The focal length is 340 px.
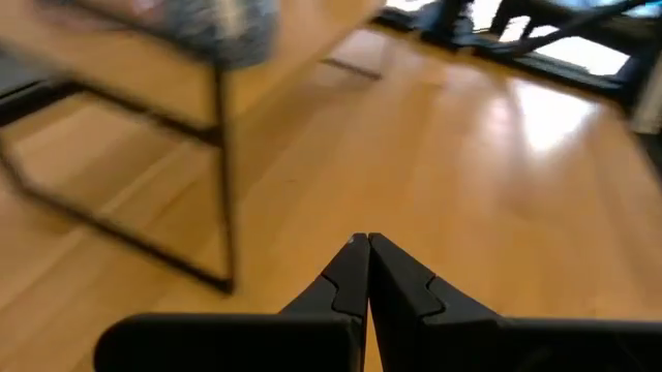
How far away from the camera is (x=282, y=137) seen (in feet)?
1.305

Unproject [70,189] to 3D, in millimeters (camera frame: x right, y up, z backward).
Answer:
(-235, 0, -296)

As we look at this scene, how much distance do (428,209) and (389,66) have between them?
1.075 ft

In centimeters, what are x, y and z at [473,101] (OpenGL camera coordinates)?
(22.9, 14.5, -55.0)

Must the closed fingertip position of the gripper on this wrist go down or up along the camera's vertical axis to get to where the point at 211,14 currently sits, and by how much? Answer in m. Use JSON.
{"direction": "up", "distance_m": 0.107}

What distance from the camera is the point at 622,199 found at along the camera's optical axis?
43.3 centimetres

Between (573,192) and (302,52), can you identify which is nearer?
(302,52)

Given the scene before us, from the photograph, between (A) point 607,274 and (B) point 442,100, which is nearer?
(A) point 607,274

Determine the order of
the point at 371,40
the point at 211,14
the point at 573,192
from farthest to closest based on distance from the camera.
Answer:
the point at 371,40 > the point at 573,192 > the point at 211,14

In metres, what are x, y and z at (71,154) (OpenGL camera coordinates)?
(-0.256, 0.034, -0.324)

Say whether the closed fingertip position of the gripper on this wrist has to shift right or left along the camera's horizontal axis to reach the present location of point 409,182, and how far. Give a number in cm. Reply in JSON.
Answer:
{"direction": "right", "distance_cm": 7.5}

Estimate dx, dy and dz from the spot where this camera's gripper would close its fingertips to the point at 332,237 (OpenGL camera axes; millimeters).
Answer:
(-12, -25, -202)

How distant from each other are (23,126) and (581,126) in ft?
2.522

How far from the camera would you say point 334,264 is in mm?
81

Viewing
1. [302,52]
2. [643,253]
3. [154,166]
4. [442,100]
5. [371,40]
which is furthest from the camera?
[371,40]

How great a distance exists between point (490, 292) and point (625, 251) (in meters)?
0.195

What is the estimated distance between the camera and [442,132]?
0.468m

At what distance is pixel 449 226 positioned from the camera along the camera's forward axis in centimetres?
34.6

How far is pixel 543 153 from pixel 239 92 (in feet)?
1.506

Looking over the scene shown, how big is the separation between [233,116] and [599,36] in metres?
1.034

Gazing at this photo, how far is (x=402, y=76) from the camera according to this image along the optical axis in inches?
22.25

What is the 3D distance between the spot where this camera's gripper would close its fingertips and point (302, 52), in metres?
0.172

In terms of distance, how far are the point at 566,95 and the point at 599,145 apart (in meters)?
0.162

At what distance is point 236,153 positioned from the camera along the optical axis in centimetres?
36.7

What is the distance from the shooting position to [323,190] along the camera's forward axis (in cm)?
35.1

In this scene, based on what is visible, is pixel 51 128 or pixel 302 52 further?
pixel 51 128

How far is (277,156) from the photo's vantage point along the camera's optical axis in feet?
1.229
